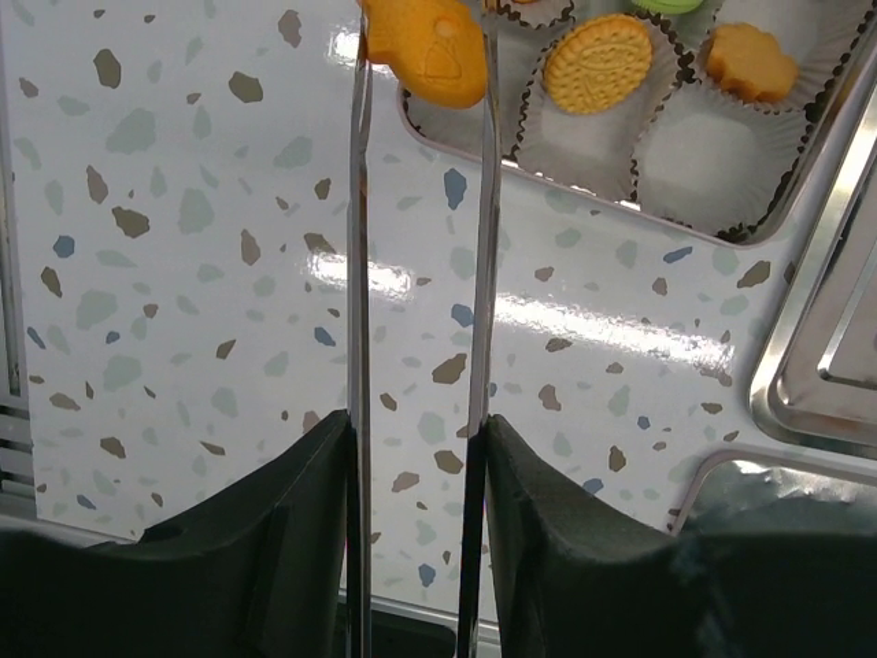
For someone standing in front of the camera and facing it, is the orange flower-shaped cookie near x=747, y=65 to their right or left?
left
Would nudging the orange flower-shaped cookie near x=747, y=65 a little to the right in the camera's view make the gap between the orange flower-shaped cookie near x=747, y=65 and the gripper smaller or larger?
larger
